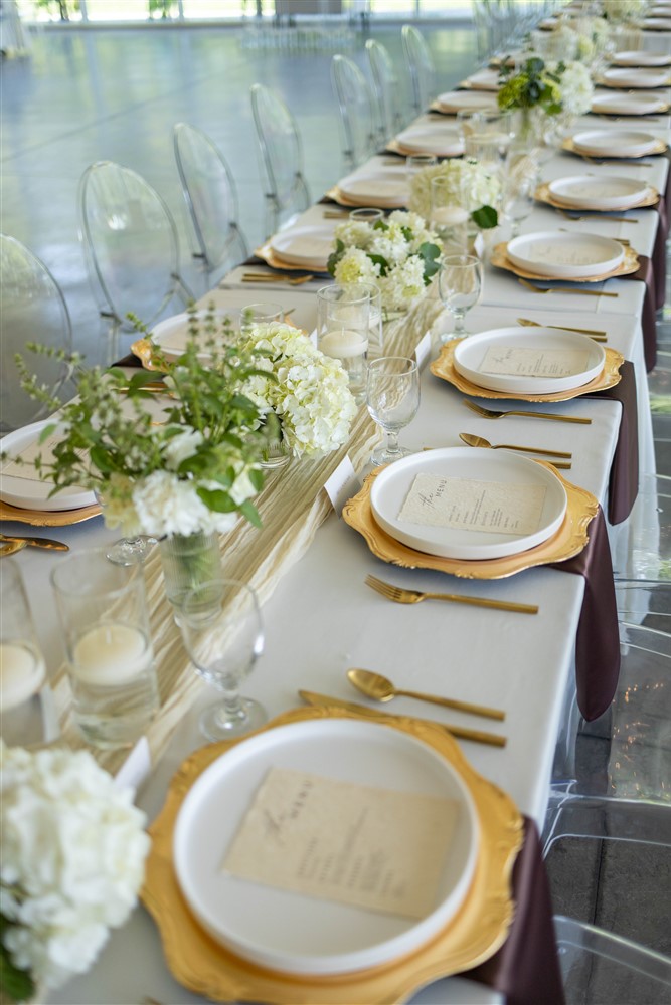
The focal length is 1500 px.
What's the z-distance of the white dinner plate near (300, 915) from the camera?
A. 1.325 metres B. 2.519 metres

A. 1.325 metres

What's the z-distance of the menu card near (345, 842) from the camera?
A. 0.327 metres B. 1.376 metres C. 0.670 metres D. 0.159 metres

B. 1.376 metres

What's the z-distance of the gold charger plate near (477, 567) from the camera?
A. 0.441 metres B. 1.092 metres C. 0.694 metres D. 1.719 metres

D. 1.719 metres

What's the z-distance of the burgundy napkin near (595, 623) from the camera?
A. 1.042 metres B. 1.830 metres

B. 1.830 metres

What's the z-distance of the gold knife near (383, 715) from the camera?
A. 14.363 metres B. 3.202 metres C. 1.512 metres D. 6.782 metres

C. 1.512 metres

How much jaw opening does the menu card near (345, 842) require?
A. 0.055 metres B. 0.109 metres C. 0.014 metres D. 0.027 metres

B. 0.109 metres

